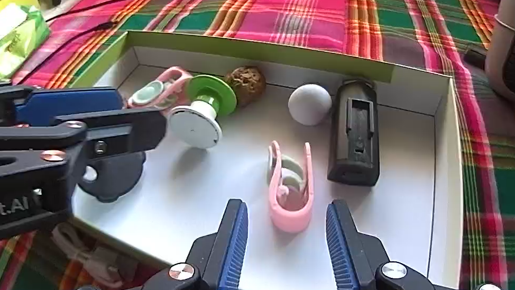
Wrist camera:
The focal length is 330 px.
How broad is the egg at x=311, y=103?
roughly 24 millimetres
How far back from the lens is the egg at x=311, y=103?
roughly 186 millimetres
